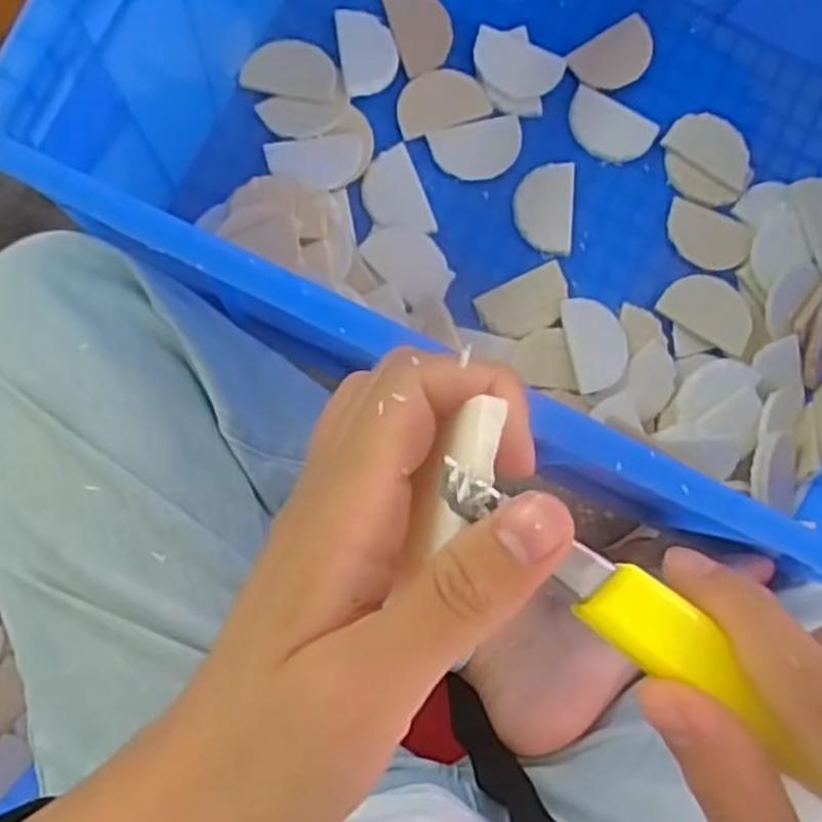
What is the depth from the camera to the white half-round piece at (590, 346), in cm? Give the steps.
Edges: (579, 297), (602, 391)
Real span across the line of sight: about 7.0 cm
Span in the image = sqrt((602 - 579)^2 + (391 - 297)^2) = 97 px
Focal length: about 810 px
Depth = focal length * real span / span in the image = 810 * 7.0 / 97 = 58.5 cm
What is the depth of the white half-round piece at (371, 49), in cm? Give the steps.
Edges: (359, 11), (372, 95)
Real span across the line of sight: about 6.4 cm
Span in the image = sqrt((372 - 359)^2 + (95 - 11)^2) = 85 px
Depth = focal length * real span / span in the image = 810 * 6.4 / 85 = 61.0 cm
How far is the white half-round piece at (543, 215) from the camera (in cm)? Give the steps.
Edges: (552, 163), (548, 255)
Real span across the line of sight: about 6.8 cm
Span in the image = sqrt((552 - 548)^2 + (255 - 163)^2) = 92 px
Depth = focal length * real span / span in the image = 810 * 6.8 / 92 = 59.9 cm
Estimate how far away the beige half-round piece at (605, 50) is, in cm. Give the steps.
Edges: (575, 76), (649, 29)
Real span across the line of sight: about 6.8 cm
Span in the image = sqrt((649 - 575)^2 + (76 - 29)^2) = 88 px
Depth = focal length * real span / span in the image = 810 * 6.8 / 88 = 62.6 cm
